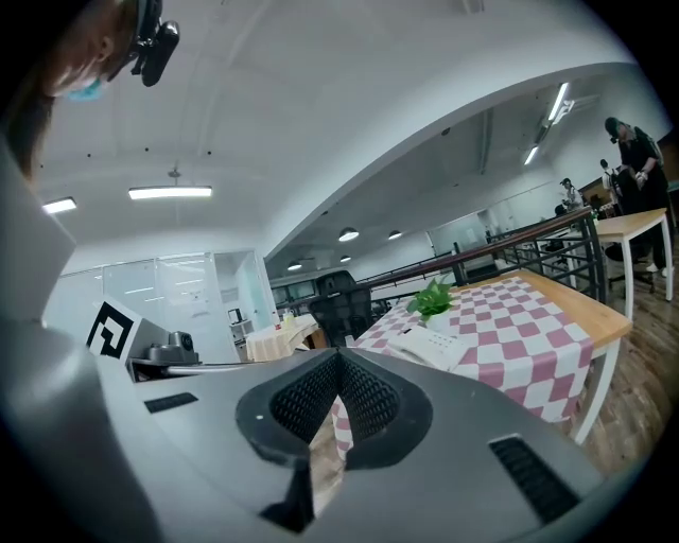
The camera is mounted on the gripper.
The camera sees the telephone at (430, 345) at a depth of 0.4 m.
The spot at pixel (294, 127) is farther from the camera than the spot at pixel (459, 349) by 1.6 m.
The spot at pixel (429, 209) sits 4.9 m from the camera.
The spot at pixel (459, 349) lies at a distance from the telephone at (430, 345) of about 0.1 m.
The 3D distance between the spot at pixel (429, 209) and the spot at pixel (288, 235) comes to 4.8 m.
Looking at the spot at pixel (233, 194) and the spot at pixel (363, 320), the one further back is the spot at pixel (233, 194).
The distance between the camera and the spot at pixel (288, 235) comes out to 2.7 m.
